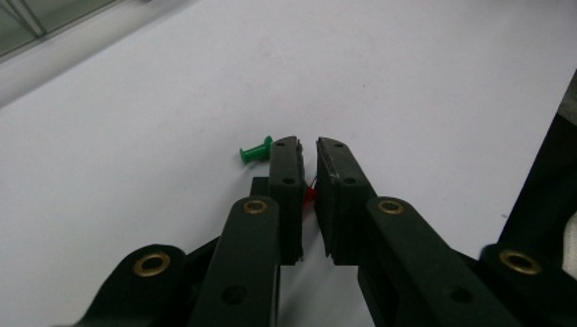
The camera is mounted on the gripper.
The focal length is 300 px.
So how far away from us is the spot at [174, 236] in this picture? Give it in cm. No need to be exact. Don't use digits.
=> ten centimetres
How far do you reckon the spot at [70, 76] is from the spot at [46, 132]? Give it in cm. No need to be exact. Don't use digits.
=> three centimetres
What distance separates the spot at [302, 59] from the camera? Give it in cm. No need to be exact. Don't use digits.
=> fourteen centimetres
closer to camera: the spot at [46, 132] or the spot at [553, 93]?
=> the spot at [46, 132]
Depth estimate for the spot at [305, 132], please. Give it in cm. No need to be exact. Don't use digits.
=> twelve centimetres
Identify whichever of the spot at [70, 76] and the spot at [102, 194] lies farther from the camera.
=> the spot at [70, 76]
